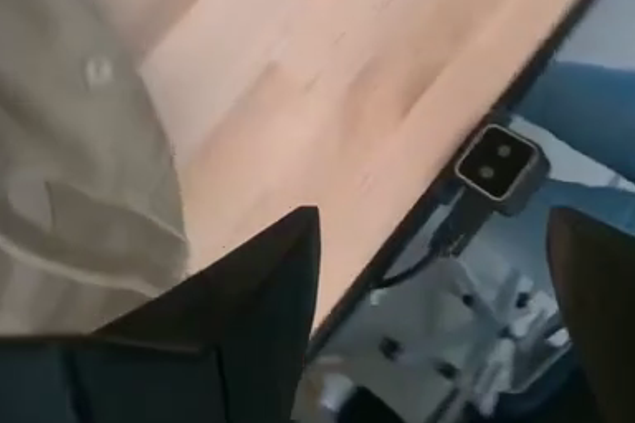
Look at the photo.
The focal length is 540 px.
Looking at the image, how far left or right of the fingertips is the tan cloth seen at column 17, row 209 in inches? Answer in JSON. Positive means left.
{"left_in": 4.9}

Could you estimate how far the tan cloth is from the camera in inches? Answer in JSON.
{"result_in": 6.4}

